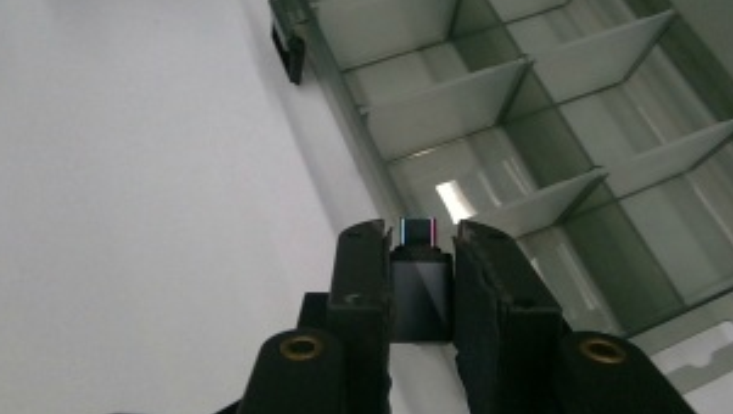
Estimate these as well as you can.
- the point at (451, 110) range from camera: 7.8 in
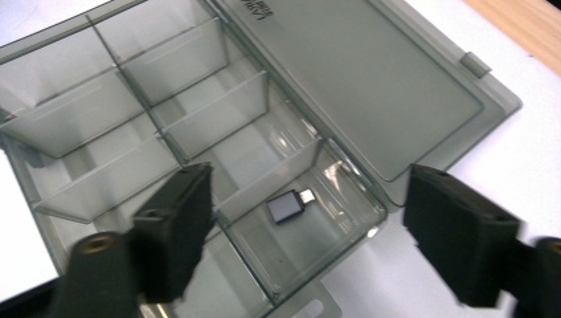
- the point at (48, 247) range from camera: 4.7 in
